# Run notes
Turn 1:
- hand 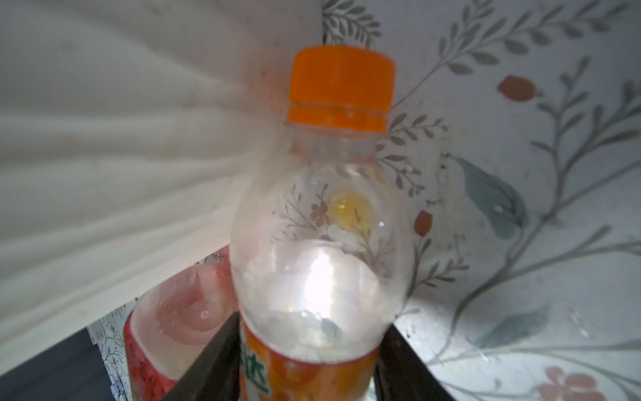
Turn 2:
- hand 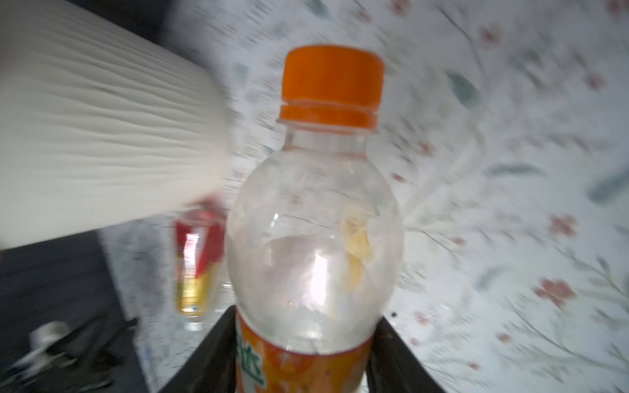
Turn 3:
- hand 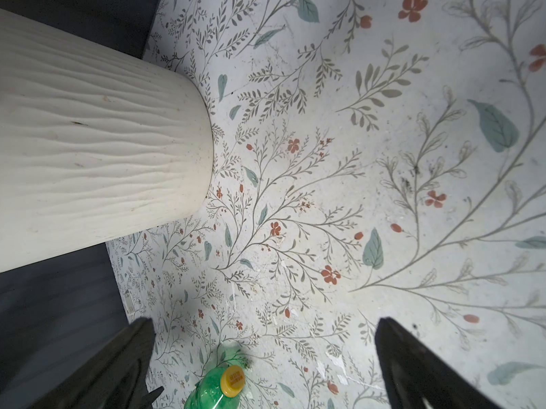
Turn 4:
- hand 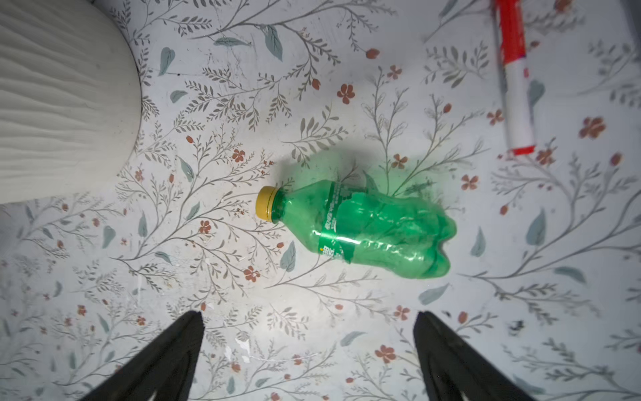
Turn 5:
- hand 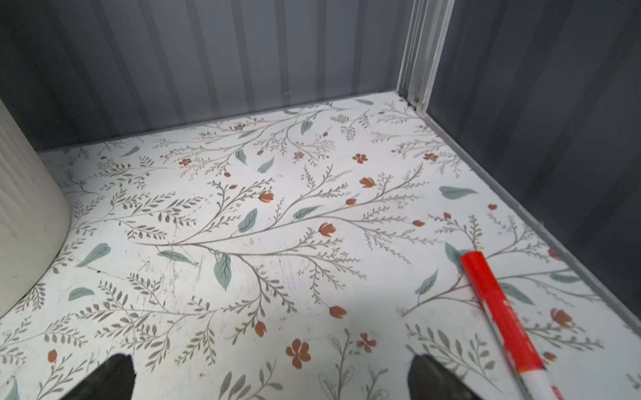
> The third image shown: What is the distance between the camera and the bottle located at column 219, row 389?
313 millimetres
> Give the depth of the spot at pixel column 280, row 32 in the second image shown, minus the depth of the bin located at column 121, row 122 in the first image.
227 millimetres
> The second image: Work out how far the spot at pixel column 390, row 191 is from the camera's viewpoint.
217 millimetres
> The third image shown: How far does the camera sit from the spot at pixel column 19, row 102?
164 millimetres
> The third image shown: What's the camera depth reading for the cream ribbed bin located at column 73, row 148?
193 millimetres
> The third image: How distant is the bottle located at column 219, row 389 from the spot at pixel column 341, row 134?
340 millimetres
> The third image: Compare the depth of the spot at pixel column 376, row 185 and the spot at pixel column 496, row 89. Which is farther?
the spot at pixel column 376, row 185
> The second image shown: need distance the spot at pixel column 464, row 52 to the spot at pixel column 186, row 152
296 millimetres
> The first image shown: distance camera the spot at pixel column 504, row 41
69 millimetres
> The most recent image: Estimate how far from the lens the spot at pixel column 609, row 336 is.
208 millimetres
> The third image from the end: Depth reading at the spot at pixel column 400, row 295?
190 millimetres
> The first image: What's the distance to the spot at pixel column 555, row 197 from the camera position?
70 millimetres
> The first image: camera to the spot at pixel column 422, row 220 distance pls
91 millimetres
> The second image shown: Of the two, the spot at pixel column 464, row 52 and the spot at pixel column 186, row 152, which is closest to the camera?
the spot at pixel column 464, row 52
